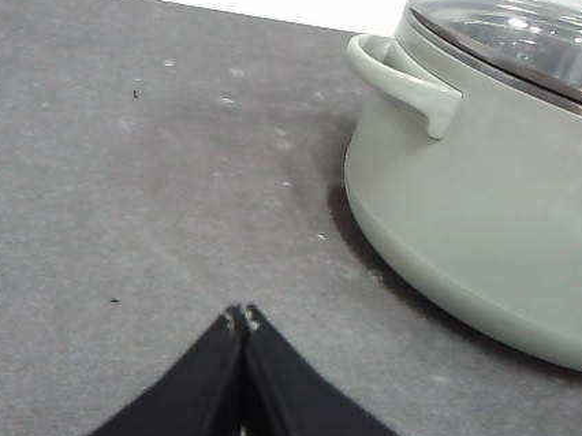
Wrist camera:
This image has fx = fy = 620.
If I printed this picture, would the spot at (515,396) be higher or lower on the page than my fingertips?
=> lower
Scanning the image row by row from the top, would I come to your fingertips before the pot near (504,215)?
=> no
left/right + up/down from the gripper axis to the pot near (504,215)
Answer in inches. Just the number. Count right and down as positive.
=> [+4.7, +1.3]
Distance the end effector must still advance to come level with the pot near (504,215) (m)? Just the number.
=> 0.146
